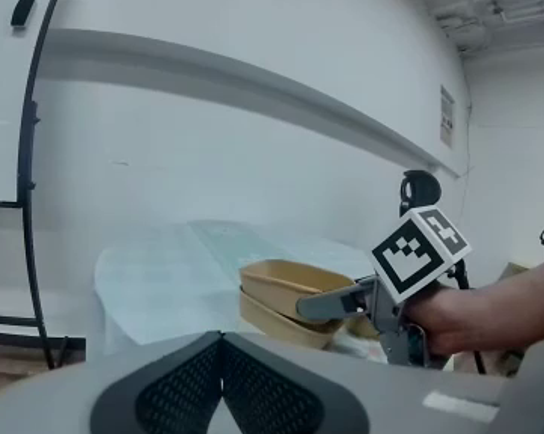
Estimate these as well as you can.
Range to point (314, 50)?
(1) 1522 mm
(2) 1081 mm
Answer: 2
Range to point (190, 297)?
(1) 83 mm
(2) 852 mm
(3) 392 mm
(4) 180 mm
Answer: 3
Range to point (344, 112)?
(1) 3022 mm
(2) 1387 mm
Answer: 2
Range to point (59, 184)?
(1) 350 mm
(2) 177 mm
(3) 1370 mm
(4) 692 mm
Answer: 4
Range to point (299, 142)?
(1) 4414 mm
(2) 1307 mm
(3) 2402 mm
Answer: 2
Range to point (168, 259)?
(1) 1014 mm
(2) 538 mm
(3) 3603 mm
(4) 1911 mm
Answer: 2
